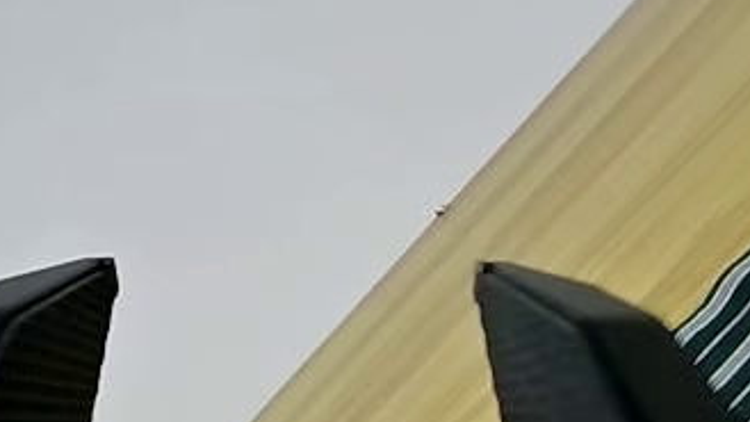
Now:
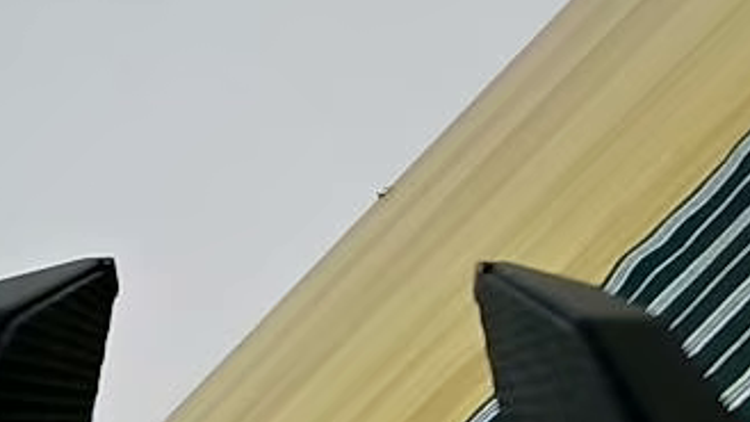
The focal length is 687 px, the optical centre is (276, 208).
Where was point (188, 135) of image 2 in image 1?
[248, 159]
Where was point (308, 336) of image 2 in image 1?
[380, 357]
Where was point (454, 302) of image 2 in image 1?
hidden
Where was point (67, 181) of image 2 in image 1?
[131, 208]
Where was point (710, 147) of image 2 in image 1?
out of view
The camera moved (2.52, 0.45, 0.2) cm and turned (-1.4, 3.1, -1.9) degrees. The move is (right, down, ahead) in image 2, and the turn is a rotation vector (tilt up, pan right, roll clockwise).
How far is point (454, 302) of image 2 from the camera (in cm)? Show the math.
Same point in image 1: hidden, so can't triangulate
Depth by eye: about 45.3 cm
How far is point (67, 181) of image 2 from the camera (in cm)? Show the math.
Same point in image 1: (131, 208)
Lens distortion: small
With the camera's turn undone = (131, 208) rotated by (1.4, -3.1, 1.9) degrees = (92, 186)
Parallax in x = 92 - 67 = 25 px
Pixels from centre = 92 - 276 = -184 px
Depth = (focal length * move right - pixels from centre * move ahead) / parallax = (687 * 2.52 - (-184) * 0.2) / 25 = (1731.24 - (-36.8)) / 25 = 1768.04 / 25 = 70.7 cm
